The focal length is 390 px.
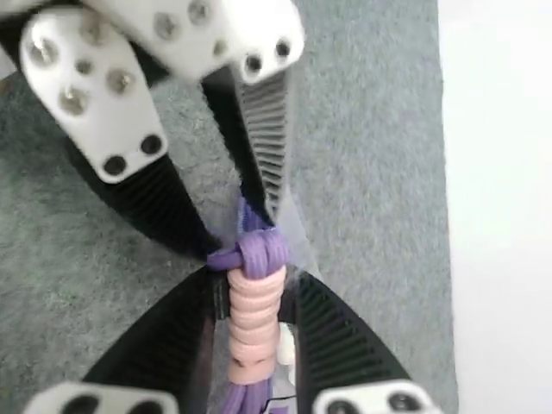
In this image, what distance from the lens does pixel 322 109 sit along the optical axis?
1.311ft

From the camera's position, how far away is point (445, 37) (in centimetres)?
55.2

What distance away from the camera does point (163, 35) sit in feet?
0.276

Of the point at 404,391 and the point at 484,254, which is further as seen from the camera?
the point at 484,254

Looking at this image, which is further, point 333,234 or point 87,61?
point 333,234

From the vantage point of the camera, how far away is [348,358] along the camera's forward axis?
0.089 meters

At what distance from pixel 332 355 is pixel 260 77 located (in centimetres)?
8.0

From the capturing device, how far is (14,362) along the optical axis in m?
0.225

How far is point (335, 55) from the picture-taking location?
0.418 m

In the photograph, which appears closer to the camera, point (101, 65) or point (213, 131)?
point (101, 65)

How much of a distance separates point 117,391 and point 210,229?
24.0 centimetres

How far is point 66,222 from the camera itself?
24.8cm

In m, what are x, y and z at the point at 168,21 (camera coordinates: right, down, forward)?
(-0.025, -0.040, 0.084)

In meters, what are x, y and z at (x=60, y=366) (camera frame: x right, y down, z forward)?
(-0.138, 0.098, 0.240)

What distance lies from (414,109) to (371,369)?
0.475 meters

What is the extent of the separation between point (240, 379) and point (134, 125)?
0.246 ft

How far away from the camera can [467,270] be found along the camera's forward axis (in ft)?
1.712
